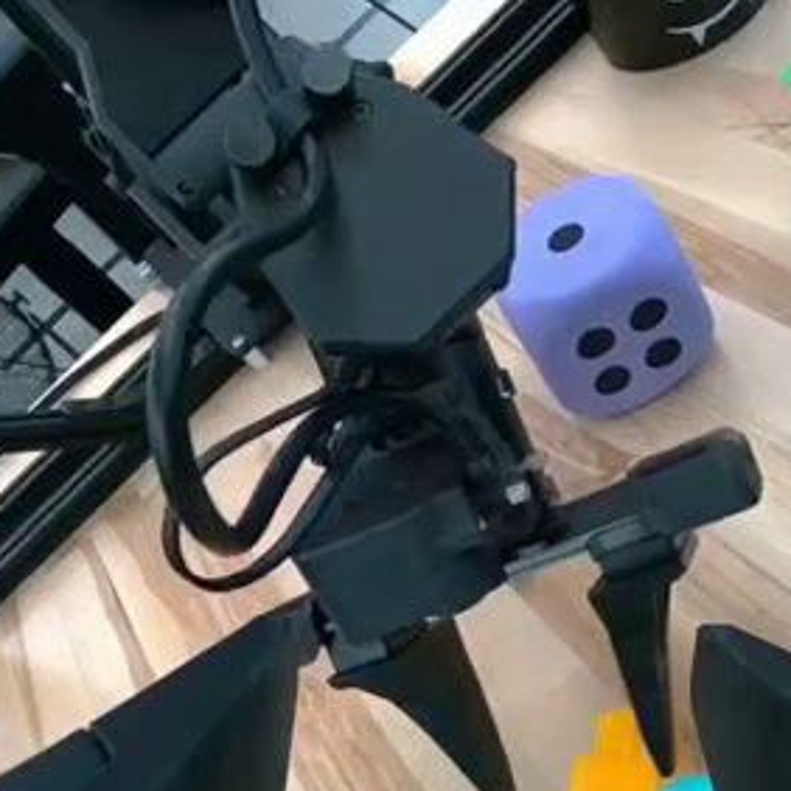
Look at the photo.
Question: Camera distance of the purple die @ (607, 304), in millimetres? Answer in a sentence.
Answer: The distance from the camera to the purple die @ (607, 304) is 385 millimetres.

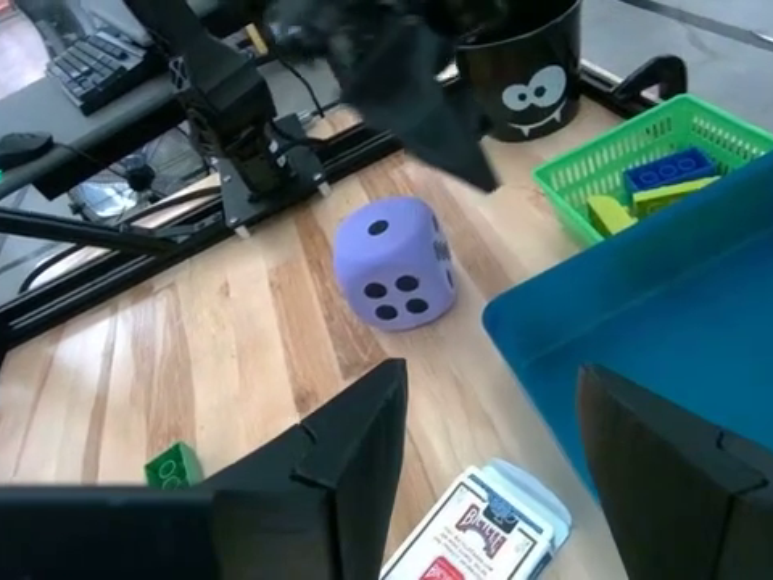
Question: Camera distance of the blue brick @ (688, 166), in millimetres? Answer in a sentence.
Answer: The distance from the camera to the blue brick @ (688, 166) is 426 millimetres.

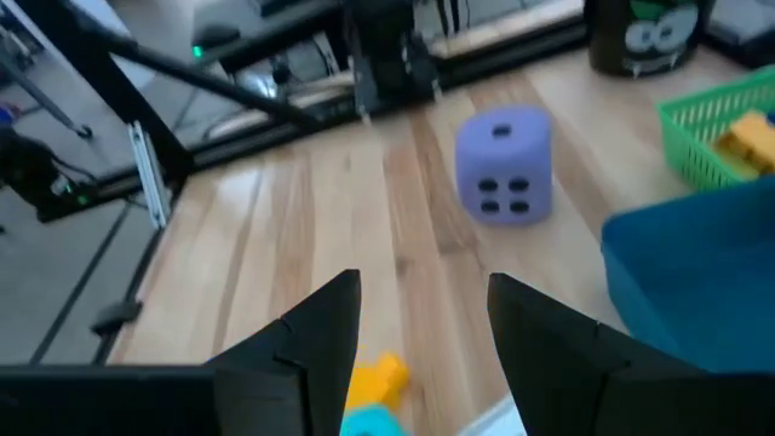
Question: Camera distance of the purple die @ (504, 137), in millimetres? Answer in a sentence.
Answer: The distance from the camera to the purple die @ (504, 137) is 329 millimetres.

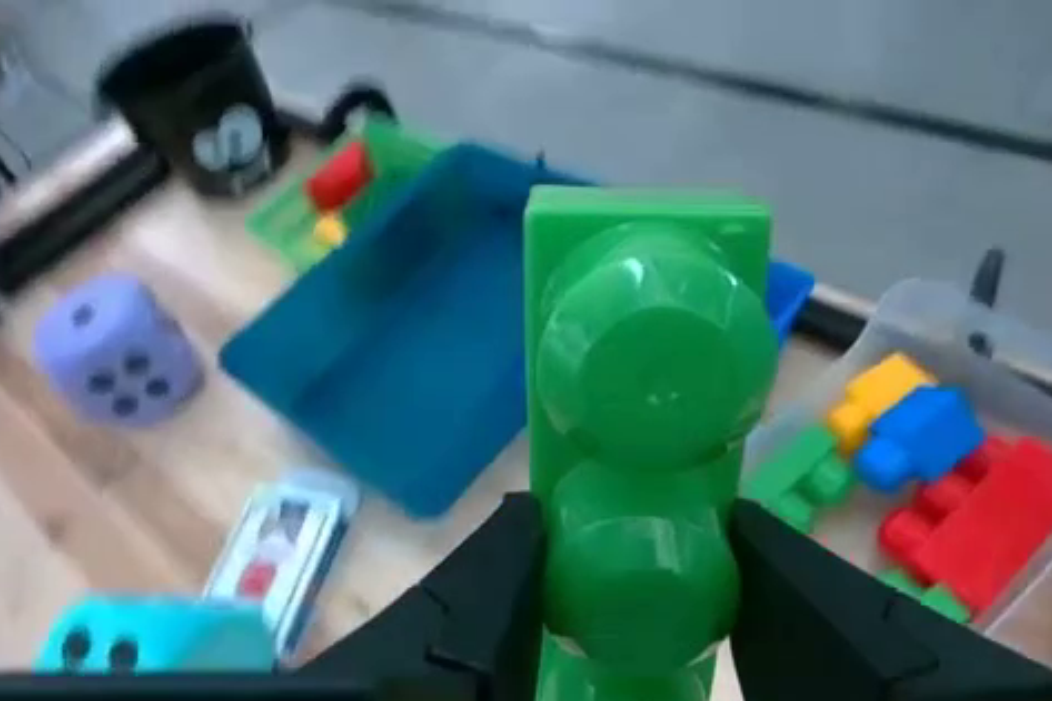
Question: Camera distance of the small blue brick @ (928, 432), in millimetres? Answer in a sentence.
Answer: The distance from the camera to the small blue brick @ (928, 432) is 360 millimetres.

